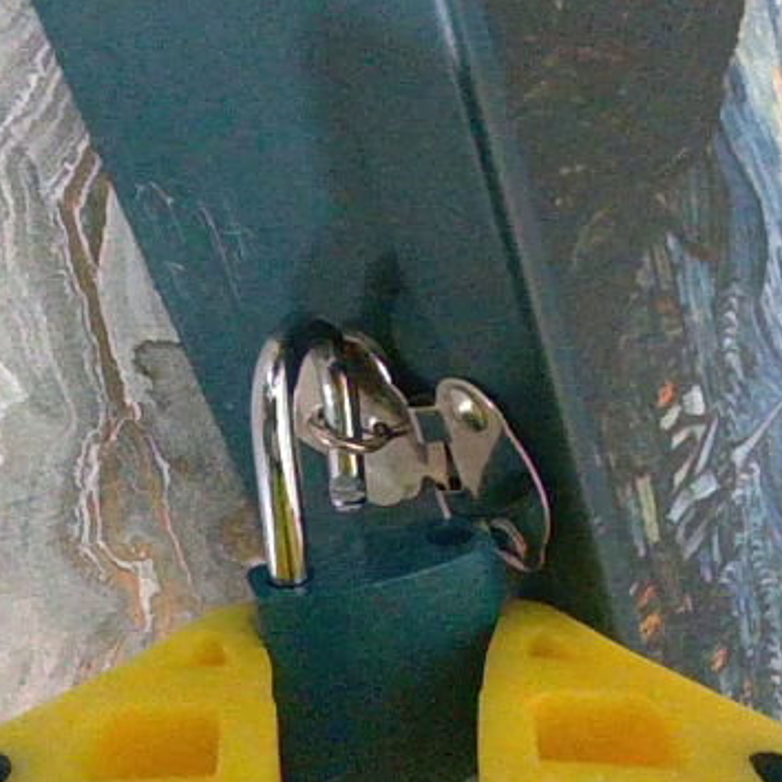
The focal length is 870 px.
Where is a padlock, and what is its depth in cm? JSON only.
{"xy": [376, 613], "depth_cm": 7.7}
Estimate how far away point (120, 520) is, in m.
0.130
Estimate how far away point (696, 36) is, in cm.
8.3
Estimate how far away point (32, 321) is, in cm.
11.8
